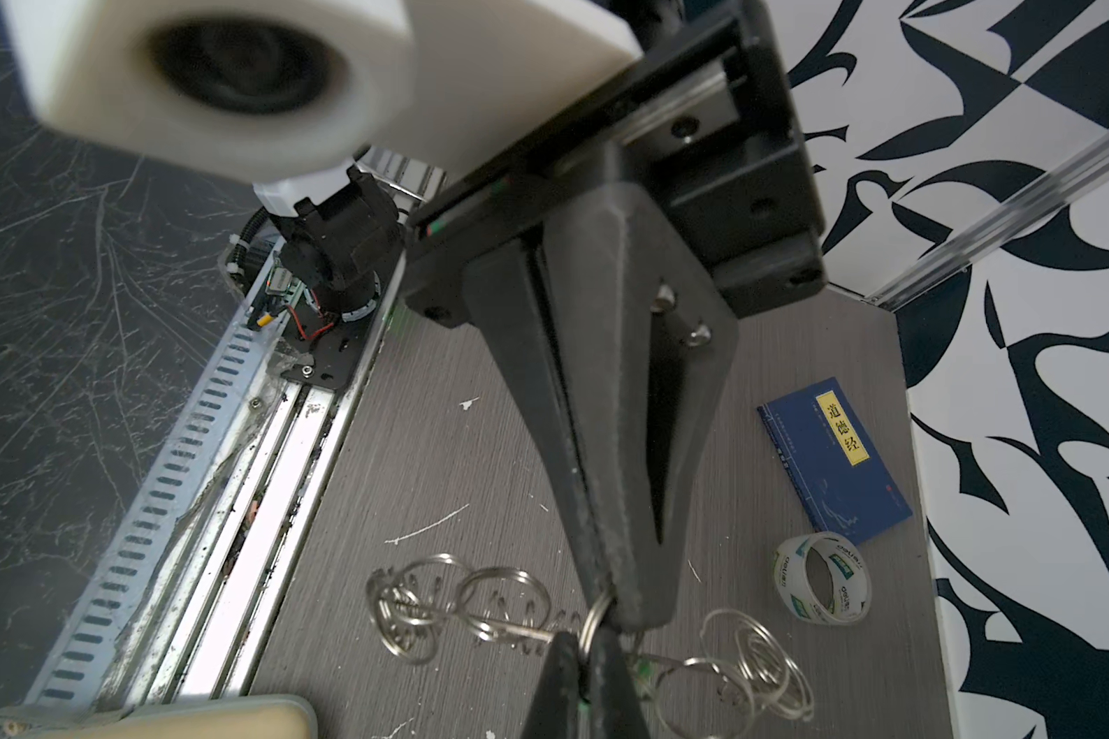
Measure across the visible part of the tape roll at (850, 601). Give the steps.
Actual size ≈ 10.3 cm
Edges: (777, 588), (867, 572)
Size in pixels = √((867 - 777)² + (588 - 572)²) = 91 px
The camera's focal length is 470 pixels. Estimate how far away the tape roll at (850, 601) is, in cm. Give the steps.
Distance from the camera = focal length · actual size / size in pixels = 470 · 10.3 / 91 = 53.2 cm
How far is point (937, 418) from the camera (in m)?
0.678
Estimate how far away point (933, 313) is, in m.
0.728
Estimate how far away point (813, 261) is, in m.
0.115
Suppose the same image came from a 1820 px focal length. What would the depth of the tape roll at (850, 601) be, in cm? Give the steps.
Distance from the camera = focal length · actual size / size in pixels = 1820 · 10.3 / 91 = 206.0 cm
